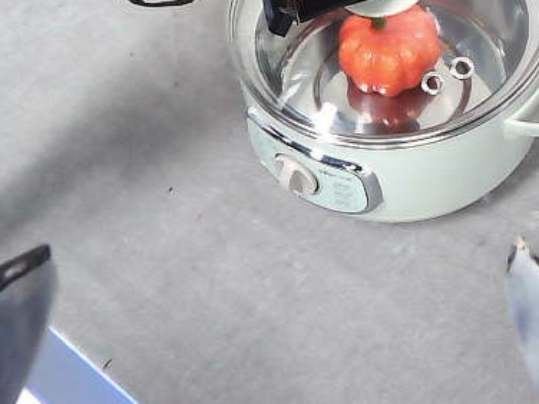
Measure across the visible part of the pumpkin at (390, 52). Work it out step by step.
Physical span ~ 8.3 cm
Edges: (338, 60), (441, 46)
Span in the image = sqrt((441 - 338)**2 + (60 - 46)**2) = 104 px
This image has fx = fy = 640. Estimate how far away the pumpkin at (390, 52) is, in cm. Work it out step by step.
Distance = focal length * physical span / span in the image = 640 * 8.3 / 104 = 51.1 cm
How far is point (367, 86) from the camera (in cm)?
52.9
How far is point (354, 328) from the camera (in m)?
0.501
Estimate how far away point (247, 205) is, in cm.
57.6
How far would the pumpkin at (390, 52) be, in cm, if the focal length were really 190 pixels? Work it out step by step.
Distance = focal length * physical span / span in the image = 190 * 8.3 / 104 = 15.2 cm
